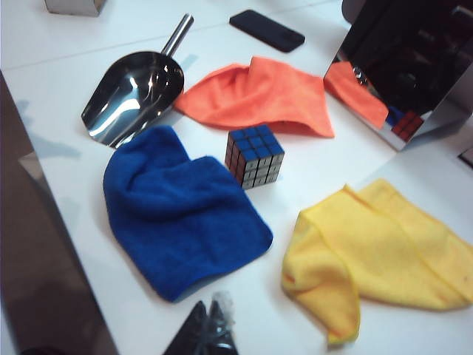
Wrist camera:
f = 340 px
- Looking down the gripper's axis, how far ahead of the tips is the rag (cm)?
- 24.8 centimeters.
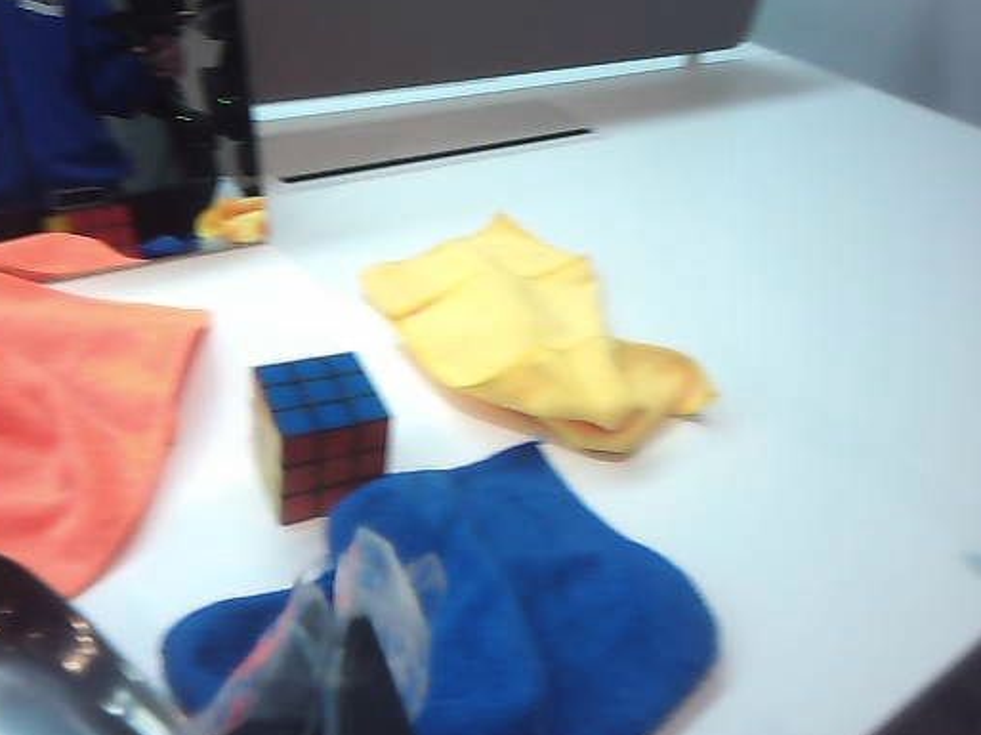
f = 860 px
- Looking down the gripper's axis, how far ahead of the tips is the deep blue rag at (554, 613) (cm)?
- 20.7 centimeters.
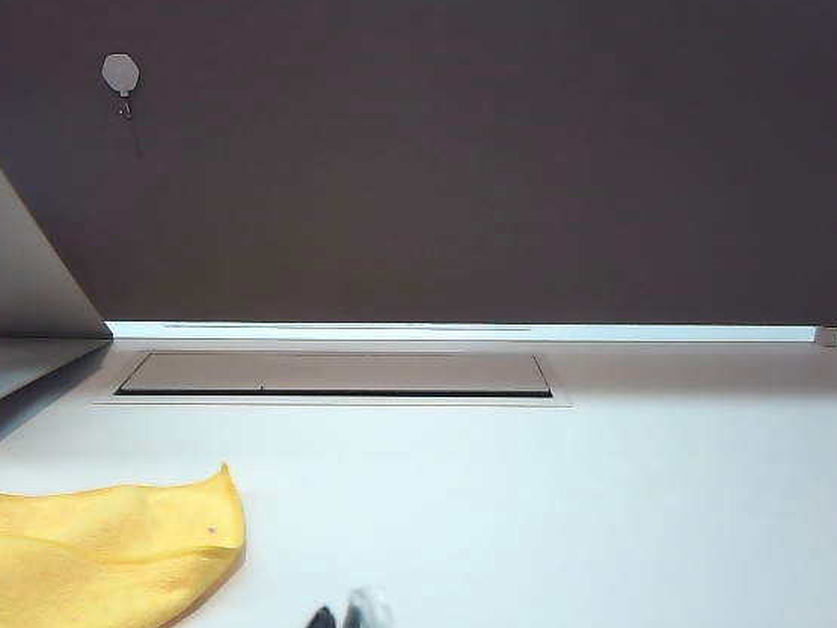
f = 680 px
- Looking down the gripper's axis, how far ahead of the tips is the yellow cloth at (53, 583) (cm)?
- 16.3 centimeters.
